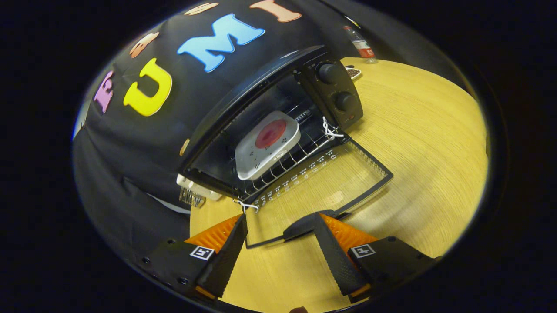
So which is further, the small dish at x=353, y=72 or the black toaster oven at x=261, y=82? small dish
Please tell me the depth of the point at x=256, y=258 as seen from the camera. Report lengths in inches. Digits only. 8.7
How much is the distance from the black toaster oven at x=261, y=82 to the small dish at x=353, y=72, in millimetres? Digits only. 390
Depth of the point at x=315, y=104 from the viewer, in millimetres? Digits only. 202
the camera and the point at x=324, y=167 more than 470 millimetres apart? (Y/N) N
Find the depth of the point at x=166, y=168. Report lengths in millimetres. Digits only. 627
